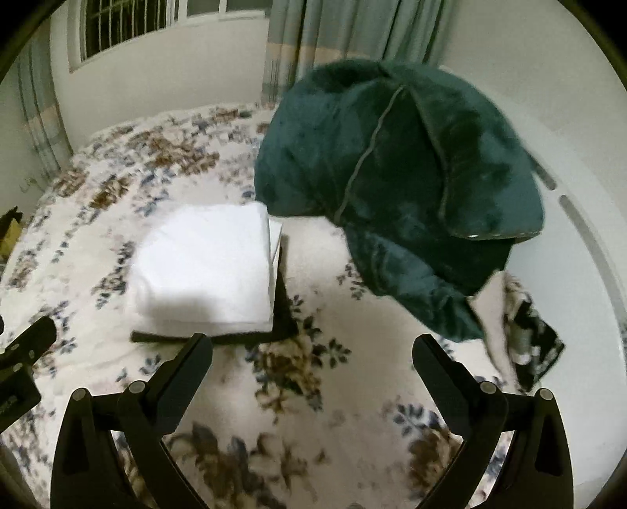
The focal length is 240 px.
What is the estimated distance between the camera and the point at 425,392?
36.3cm

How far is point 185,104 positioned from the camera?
3.267 feet

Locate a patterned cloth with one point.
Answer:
[529, 341]

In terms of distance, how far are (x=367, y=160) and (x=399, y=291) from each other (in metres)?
0.286

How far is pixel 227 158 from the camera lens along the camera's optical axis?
2.126 feet

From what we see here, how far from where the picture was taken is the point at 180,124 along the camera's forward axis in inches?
30.17

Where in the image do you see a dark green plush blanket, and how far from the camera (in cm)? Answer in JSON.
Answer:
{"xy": [399, 196], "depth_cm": 48.4}

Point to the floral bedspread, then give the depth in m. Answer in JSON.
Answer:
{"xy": [293, 372], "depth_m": 0.368}

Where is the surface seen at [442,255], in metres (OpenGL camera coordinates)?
(0.289, 0.017, -0.478)

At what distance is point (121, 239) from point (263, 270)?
40.9cm

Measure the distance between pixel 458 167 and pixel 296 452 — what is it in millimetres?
656

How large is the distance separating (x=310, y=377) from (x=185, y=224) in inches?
13.16

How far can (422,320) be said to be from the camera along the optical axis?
444 mm

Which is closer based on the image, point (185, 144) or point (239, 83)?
point (185, 144)

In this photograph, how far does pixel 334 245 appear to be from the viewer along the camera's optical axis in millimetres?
523

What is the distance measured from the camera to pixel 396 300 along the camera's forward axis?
46.6 centimetres

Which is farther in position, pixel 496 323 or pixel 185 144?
pixel 185 144

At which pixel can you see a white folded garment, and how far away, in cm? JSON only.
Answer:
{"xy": [207, 266], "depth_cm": 34.4}

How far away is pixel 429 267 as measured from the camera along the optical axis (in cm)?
48.3

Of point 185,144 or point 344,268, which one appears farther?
point 185,144

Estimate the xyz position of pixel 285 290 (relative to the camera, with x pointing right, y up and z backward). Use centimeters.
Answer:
(-4.9, -5.2, -44.8)
